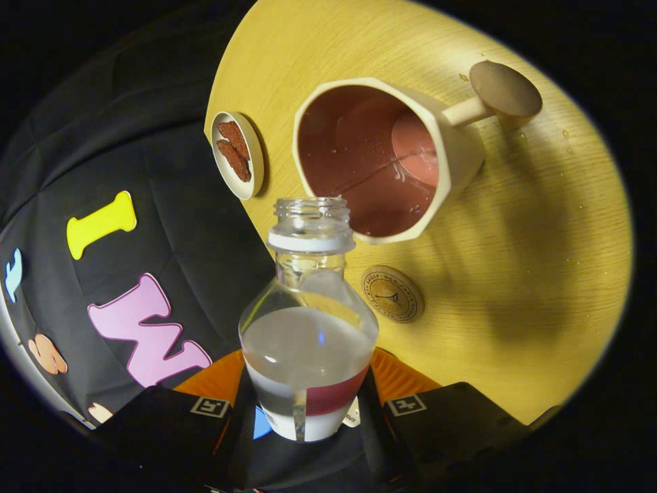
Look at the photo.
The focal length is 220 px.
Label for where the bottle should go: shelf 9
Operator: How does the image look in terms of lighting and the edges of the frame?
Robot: The table is lit in a warm yellowish tone, while the corners of the wide-angle view fade to black.
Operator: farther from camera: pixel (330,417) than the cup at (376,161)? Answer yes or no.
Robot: No.
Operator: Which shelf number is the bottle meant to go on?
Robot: The bottle is meant to go on shelf 9.
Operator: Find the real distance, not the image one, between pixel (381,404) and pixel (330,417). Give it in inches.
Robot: Around 1.5 in, point to point.
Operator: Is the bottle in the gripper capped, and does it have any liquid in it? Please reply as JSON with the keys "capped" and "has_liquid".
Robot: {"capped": false, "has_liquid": true}
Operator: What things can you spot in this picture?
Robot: There is a clear bottle, a large pink-lined vessel with a handle, a small white dish, a round wooden disc, colourful foam-like letters on black fabric, a wooden table and a gripper.
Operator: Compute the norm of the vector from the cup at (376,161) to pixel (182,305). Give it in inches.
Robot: 24.5 in or so.
